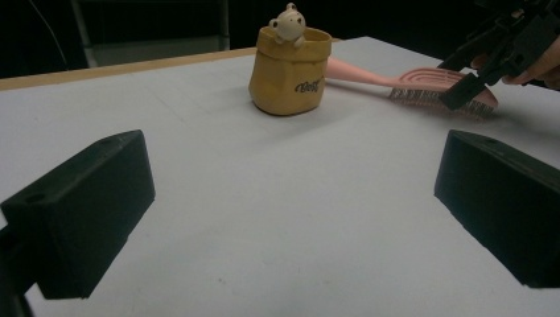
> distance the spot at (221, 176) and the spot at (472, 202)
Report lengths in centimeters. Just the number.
17.5
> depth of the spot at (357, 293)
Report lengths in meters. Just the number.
0.152
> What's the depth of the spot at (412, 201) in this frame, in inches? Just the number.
8.5
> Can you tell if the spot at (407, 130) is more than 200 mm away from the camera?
yes
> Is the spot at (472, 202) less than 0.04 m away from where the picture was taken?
no
